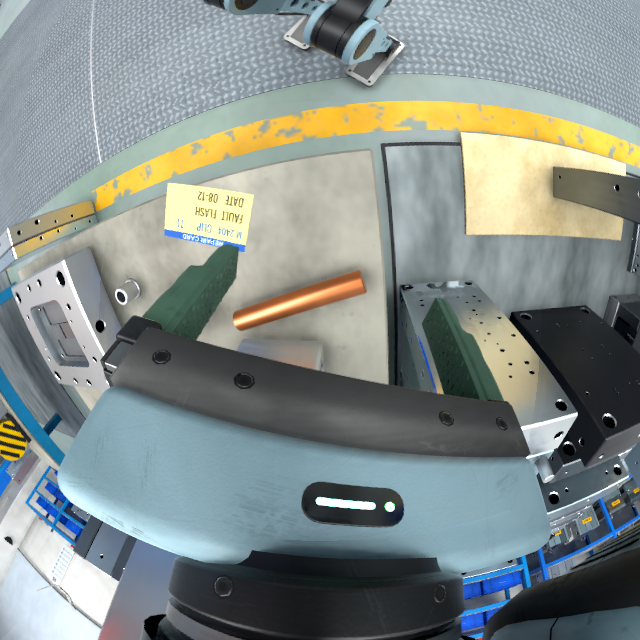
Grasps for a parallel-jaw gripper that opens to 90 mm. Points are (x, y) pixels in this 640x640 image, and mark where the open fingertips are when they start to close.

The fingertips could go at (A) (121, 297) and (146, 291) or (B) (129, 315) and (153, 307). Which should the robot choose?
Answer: A

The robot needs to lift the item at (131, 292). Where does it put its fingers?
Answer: [[126, 275], [136, 302]]

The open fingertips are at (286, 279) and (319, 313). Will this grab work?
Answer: Yes

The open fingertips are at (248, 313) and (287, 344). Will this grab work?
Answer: No

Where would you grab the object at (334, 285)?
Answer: [[289, 281], [304, 314]]

